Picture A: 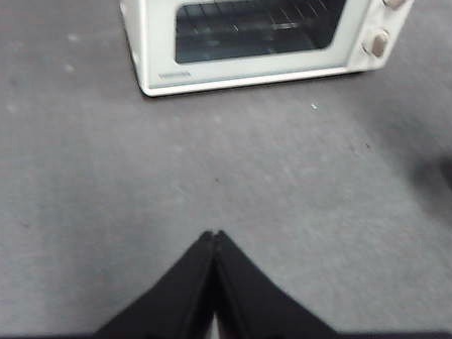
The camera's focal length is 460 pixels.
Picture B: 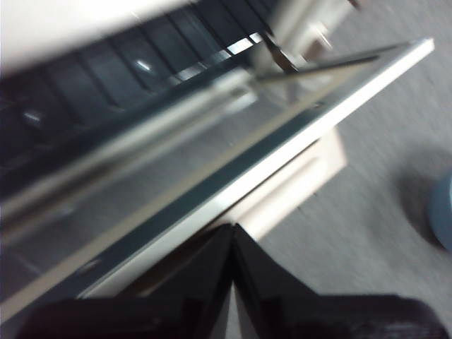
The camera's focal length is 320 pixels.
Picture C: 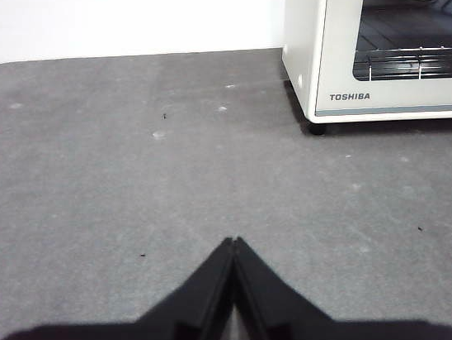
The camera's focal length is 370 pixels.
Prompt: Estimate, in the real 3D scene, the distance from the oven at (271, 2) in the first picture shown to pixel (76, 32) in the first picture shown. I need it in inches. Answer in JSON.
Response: {"value_in": 12.9}

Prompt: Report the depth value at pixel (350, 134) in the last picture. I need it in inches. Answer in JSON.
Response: {"value_in": 16.6}

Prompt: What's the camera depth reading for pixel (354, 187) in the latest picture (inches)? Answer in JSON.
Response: {"value_in": 13.4}

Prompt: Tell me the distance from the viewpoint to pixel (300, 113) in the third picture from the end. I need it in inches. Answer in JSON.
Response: {"value_in": 25.3}

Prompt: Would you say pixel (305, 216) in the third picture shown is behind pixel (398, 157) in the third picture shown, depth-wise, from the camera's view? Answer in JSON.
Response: {"value": false}

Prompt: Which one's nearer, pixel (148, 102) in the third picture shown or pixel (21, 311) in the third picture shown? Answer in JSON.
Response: {"value": "pixel (21, 311) in the third picture shown"}

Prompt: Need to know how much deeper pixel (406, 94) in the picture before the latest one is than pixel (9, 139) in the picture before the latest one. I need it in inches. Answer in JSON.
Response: {"value_in": 7.4}

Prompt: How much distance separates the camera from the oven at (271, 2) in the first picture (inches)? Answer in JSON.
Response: {"value_in": 21.9}

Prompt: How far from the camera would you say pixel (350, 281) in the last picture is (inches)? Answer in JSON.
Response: {"value_in": 10.0}

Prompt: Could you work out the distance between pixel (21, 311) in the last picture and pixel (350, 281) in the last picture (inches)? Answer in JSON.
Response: {"value_in": 8.6}

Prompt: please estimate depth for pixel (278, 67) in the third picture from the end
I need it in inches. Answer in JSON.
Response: {"value_in": 25.0}

